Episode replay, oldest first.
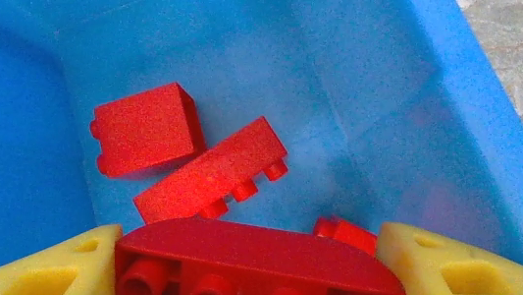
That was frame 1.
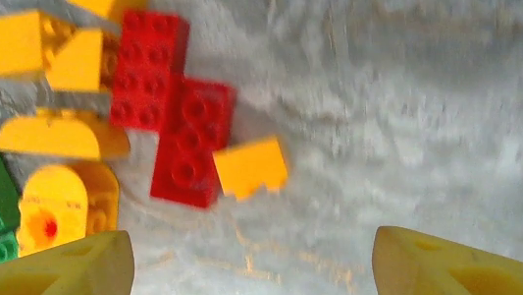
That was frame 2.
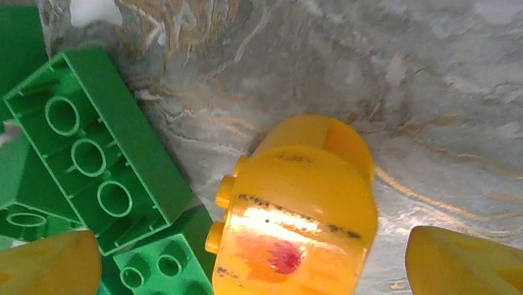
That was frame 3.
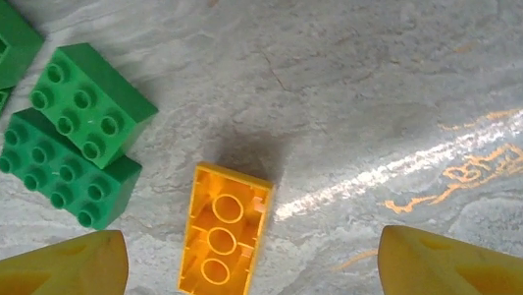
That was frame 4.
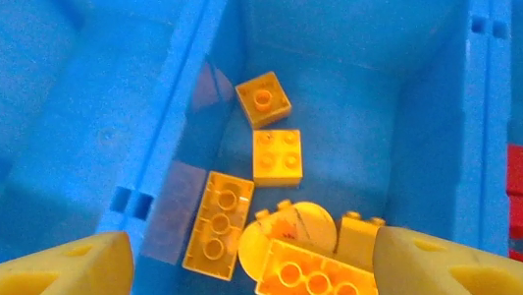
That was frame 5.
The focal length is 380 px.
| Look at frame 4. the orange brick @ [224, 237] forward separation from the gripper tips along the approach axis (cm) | 5.4 |
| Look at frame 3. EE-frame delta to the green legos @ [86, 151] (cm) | left 5.6; up 0.2; forward 4.0 |
